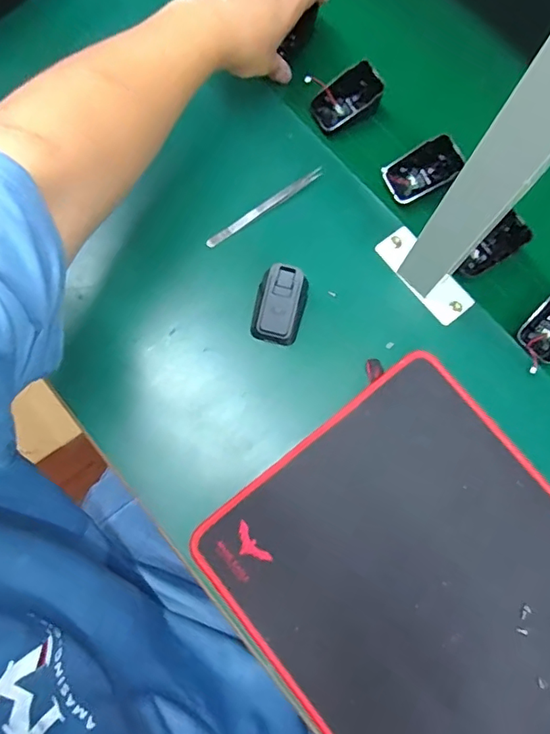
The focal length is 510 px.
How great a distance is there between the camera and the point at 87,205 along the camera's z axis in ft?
1.173

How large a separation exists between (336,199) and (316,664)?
1.322 feet

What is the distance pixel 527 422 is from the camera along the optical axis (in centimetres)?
45.4

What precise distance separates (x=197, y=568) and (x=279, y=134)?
1.348 feet

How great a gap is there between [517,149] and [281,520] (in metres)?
0.312

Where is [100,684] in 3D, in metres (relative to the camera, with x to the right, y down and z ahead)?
(-0.099, 0.180, 0.293)

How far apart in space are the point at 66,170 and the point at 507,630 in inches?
18.38

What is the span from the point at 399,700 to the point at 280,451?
21.0cm

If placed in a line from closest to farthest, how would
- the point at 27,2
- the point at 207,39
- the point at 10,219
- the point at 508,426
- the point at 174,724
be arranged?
the point at 10,219
the point at 174,724
the point at 207,39
the point at 508,426
the point at 27,2

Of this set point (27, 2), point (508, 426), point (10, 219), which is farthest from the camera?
point (27, 2)

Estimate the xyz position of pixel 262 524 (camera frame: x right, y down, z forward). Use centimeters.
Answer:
(-1.1, 12.9, 42.3)

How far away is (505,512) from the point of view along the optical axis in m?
0.429

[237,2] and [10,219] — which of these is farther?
[237,2]

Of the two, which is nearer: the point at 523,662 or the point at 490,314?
the point at 523,662

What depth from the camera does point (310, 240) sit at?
0.504 meters

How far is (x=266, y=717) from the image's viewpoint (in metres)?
0.424

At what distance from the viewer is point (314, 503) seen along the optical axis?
0.428m

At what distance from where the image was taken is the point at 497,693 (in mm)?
398

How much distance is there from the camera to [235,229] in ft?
1.626

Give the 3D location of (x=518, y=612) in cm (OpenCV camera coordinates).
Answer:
(19.5, 19.6, 41.3)

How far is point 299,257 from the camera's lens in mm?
502

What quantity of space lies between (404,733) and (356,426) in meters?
0.233

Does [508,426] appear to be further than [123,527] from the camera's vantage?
No
